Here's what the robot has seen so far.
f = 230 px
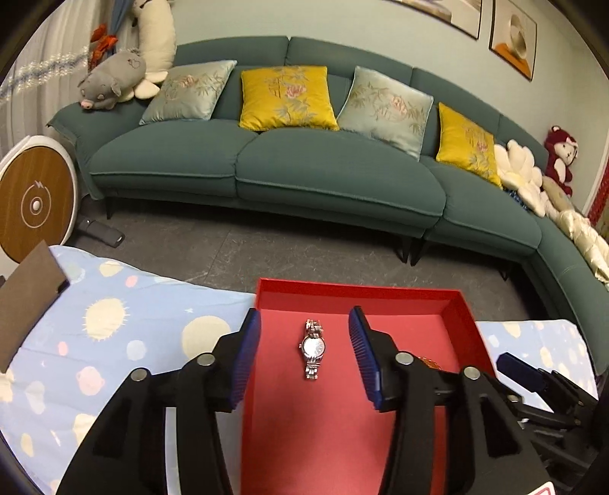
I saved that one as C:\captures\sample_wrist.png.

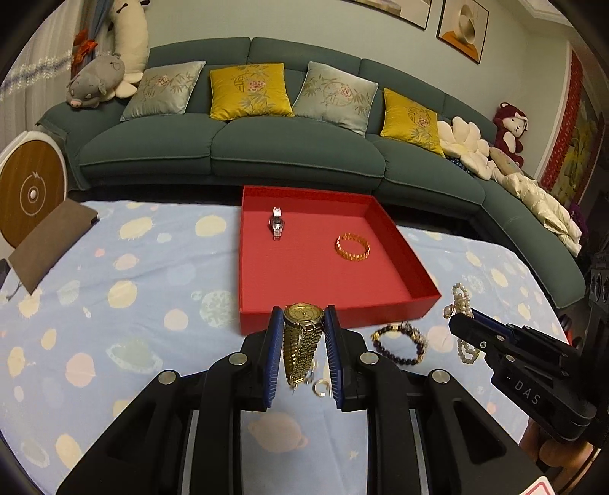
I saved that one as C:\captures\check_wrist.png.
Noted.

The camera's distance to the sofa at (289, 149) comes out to 81.5 cm.
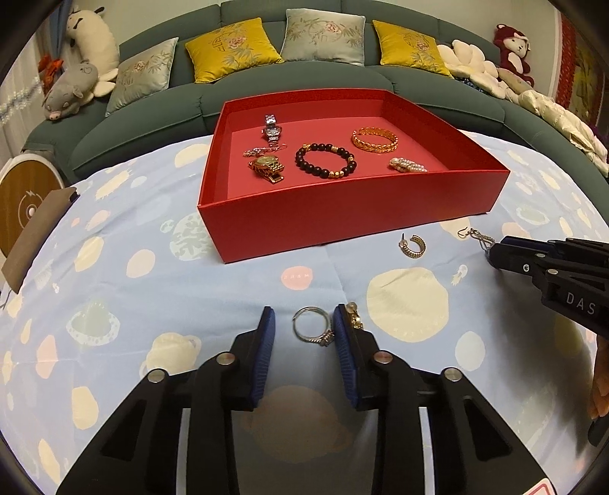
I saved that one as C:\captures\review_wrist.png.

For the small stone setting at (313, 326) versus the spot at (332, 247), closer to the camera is the small stone setting at (313, 326).
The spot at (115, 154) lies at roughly 63.6 cm from the camera.
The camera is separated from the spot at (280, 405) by 9.7 cm.
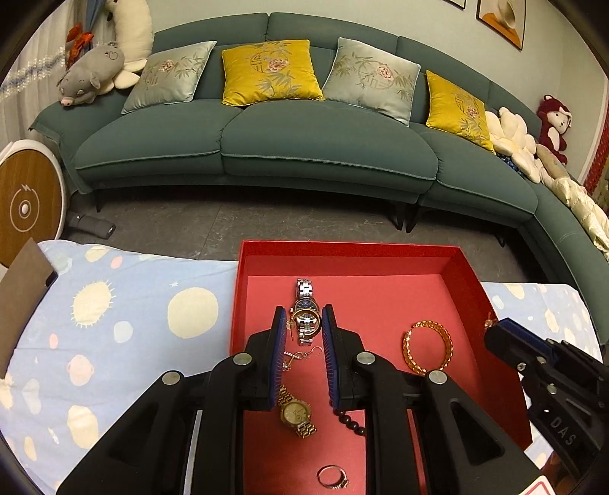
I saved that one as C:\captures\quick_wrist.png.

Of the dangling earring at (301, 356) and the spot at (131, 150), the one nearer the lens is the dangling earring at (301, 356).
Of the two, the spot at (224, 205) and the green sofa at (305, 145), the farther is the spot at (224, 205).
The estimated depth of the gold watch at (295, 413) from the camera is 14.0 cm.
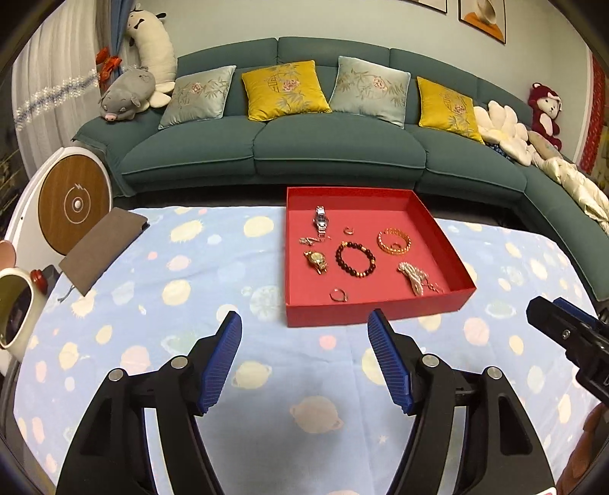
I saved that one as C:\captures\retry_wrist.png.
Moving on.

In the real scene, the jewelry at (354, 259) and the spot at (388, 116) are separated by 105.5 cm, point to point.
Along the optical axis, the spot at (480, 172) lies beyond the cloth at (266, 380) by 58.6 cm.
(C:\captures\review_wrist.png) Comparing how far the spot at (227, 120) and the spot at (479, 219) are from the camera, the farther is the spot at (227, 120).
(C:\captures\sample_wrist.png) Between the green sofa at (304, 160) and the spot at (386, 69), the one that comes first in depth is the green sofa at (304, 160).
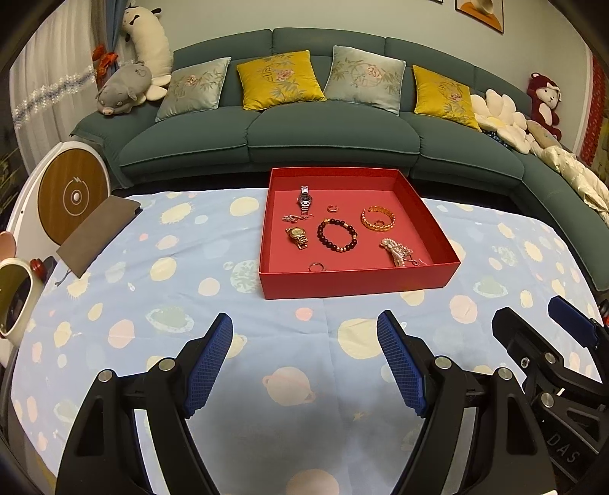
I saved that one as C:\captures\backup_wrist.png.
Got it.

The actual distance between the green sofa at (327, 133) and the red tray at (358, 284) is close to 74.2 cm.
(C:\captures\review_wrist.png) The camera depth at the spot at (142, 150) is 67.1 cm.
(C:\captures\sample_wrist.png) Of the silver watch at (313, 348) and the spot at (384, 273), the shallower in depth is the silver watch at (313, 348).
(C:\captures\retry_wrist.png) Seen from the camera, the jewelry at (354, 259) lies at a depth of 34.5 cm.
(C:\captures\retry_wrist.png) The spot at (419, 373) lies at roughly 6.9 cm from the camera.
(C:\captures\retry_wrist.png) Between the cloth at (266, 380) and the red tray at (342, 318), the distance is 10.8 cm.
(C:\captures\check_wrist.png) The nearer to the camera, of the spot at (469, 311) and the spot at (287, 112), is the spot at (469, 311).
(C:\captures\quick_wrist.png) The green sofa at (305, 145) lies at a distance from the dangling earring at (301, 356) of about 58.9 cm.
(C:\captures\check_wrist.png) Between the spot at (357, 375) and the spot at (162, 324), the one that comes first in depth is the spot at (357, 375).
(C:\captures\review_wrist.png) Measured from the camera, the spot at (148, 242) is 16.6 cm away.
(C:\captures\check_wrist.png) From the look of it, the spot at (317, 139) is 86.5 cm from the camera.
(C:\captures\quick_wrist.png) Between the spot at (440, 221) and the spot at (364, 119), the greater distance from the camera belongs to the spot at (440, 221).
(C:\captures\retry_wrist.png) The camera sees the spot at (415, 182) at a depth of 93.6 cm.
